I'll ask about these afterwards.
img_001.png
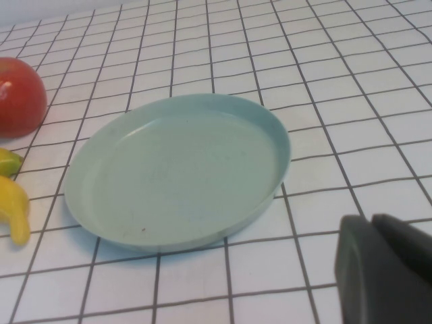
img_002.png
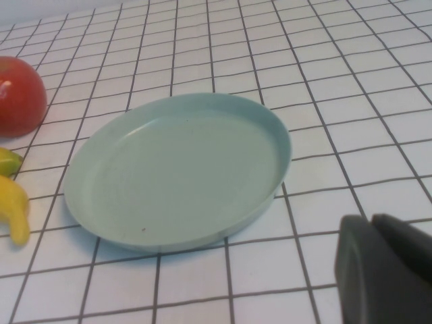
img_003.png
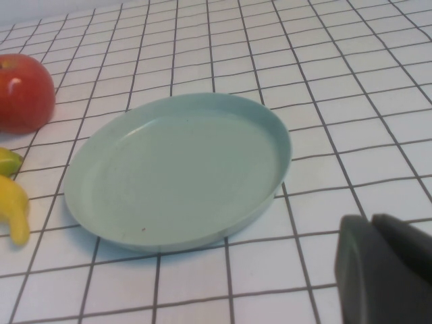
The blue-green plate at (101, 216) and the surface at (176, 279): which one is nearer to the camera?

the surface at (176, 279)

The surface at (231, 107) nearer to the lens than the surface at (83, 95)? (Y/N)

Y

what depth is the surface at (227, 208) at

329 mm

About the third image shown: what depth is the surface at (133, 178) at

373 mm

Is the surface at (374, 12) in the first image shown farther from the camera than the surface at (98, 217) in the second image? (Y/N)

Y

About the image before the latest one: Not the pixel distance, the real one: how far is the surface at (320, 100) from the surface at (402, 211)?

167 mm

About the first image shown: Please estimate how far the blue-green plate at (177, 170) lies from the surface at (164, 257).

92 mm

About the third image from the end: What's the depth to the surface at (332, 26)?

560 mm

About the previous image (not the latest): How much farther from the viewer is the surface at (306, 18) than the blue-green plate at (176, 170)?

215 mm

